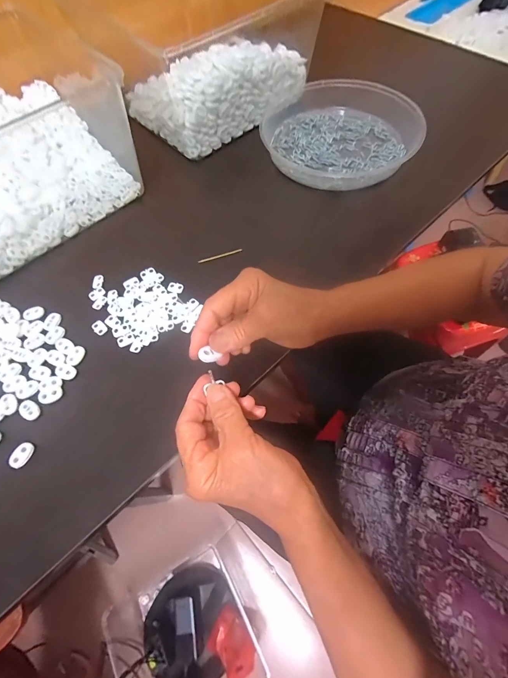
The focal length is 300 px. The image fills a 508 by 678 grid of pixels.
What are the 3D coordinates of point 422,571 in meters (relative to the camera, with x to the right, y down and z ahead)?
(0.130, 0.180, 0.231)

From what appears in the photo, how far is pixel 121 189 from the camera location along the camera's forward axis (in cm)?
43.5

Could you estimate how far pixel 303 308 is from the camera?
0.238 meters

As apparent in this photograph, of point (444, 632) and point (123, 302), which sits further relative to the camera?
point (123, 302)

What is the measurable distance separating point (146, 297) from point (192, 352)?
146 millimetres

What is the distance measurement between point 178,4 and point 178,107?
330 millimetres

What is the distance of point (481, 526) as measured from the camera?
0.695 ft

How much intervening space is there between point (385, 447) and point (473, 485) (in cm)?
10.6

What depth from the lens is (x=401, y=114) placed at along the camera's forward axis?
1.532 ft

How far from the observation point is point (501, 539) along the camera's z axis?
198mm

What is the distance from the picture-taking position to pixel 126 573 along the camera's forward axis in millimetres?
856

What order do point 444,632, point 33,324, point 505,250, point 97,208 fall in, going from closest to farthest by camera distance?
point 444,632 → point 505,250 → point 33,324 → point 97,208

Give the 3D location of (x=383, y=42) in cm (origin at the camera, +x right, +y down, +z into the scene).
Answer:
(31.1, -71.4, 71.6)

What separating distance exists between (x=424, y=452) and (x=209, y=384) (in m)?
0.215

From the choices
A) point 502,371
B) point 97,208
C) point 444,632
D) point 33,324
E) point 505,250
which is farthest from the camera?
point 97,208

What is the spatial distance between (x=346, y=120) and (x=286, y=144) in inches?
4.56

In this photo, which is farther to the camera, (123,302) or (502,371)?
(123,302)

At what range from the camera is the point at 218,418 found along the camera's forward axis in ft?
0.735

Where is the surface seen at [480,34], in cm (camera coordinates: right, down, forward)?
(61.0, -81.8, 80.1)

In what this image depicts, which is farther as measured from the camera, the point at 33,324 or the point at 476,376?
the point at 33,324

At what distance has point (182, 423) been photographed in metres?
0.224

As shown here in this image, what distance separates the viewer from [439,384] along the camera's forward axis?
343mm

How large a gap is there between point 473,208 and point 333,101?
124.9 cm
